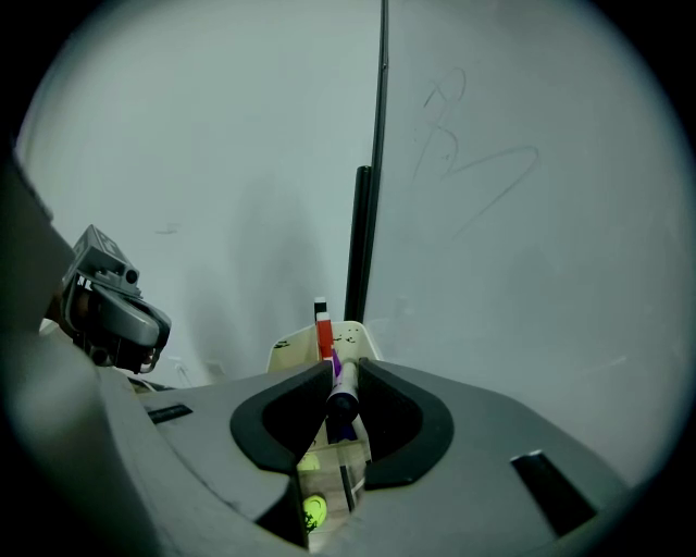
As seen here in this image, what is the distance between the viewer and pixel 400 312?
10.7 centimetres

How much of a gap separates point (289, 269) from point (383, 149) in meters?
0.501

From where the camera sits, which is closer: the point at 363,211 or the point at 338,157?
the point at 363,211

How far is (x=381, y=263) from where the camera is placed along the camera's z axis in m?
0.142

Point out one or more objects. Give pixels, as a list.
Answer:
- marker [344,397]

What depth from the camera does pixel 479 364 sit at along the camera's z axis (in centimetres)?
4.6

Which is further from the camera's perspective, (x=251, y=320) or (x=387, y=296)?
(x=251, y=320)

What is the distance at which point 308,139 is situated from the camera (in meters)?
0.433

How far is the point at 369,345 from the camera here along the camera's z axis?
161mm

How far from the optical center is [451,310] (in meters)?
0.063

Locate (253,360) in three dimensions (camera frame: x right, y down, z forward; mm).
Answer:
(-436, 376, 644)

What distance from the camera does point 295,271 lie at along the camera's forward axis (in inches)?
22.29

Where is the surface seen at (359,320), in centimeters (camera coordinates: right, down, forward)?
(1.2, 5.0, 19.3)

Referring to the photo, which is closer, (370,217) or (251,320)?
(370,217)

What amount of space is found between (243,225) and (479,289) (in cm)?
60.6

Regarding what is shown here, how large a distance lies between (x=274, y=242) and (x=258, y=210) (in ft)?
0.384

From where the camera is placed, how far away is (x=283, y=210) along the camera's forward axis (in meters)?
0.492

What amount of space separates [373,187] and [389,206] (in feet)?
0.136
